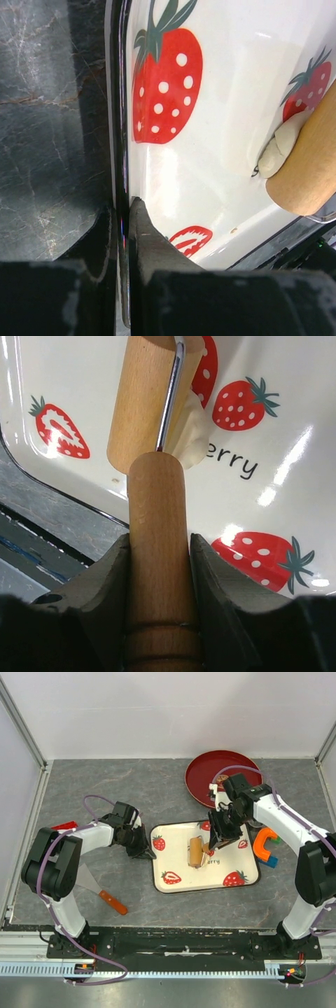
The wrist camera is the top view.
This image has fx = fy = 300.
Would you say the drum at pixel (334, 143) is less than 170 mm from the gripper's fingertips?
yes
